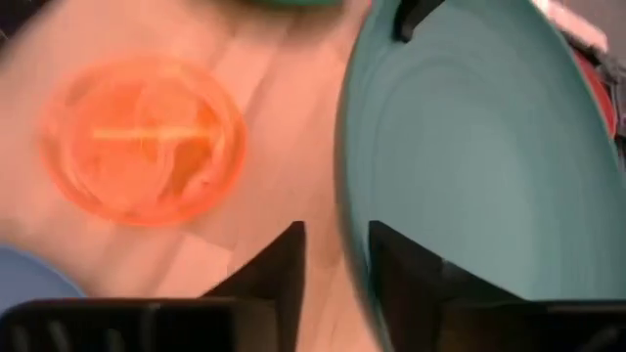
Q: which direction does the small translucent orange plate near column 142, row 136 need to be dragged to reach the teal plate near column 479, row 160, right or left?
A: Right
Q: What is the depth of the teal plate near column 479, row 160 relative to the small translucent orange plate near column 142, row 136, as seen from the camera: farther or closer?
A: Closer
